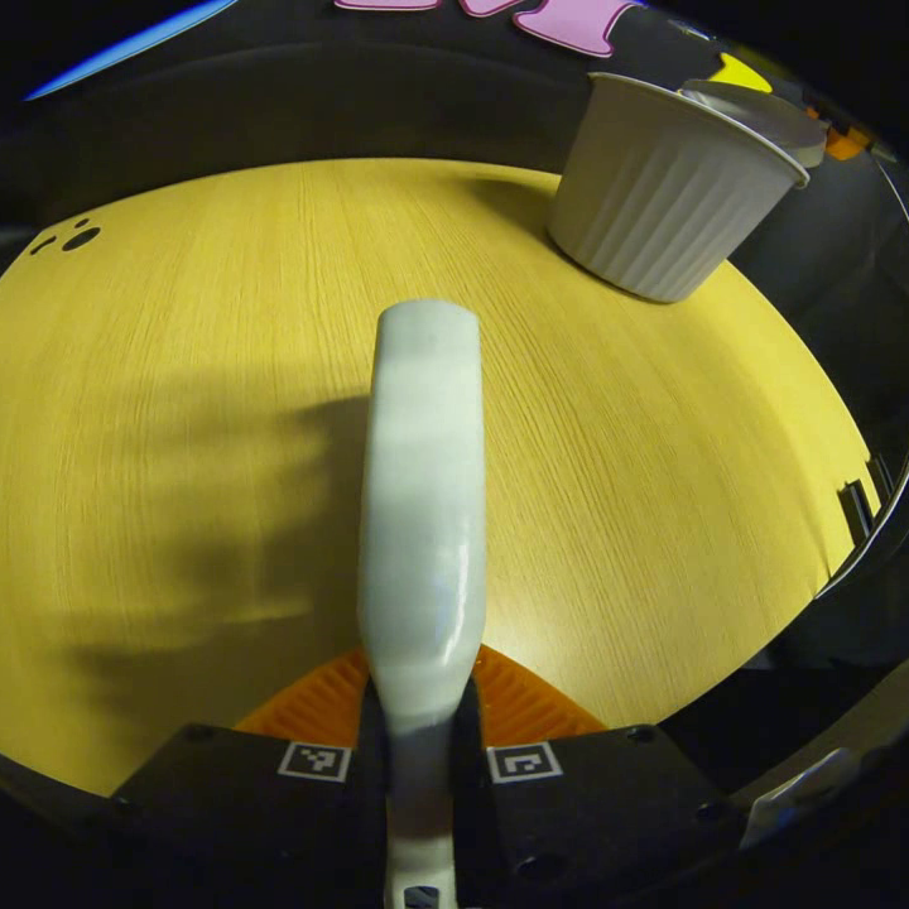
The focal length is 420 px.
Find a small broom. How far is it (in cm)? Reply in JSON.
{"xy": [422, 505], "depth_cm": 10.6}
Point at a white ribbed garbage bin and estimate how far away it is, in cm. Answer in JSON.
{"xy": [660, 202], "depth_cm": 20.0}
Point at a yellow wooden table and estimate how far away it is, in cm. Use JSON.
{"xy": [139, 415], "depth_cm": 19.0}
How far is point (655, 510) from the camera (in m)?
0.208
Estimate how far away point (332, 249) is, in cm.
26.4
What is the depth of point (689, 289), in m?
0.277
